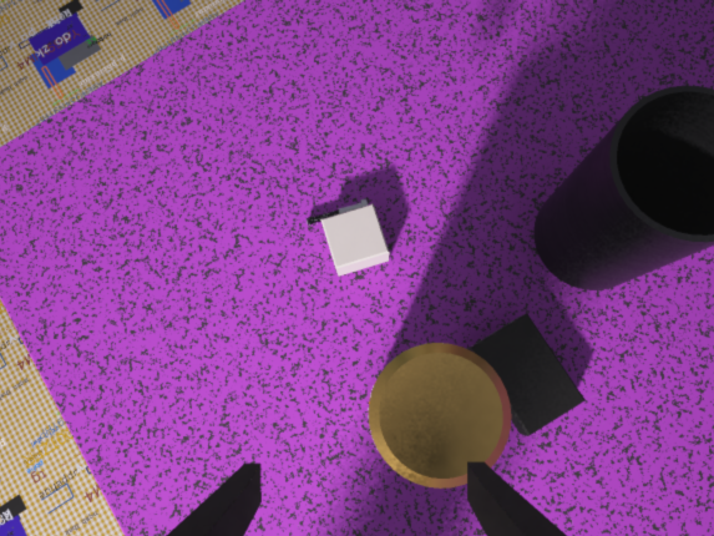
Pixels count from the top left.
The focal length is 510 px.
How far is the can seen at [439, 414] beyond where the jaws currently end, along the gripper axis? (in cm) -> 2.9 cm
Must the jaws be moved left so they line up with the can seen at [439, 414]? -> no
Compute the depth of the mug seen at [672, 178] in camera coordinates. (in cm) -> 28.5 cm
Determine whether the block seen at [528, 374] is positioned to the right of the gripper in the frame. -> yes
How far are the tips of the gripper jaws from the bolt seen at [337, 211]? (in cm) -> 21.1 cm
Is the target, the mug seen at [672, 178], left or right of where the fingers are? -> right
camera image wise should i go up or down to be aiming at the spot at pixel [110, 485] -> down
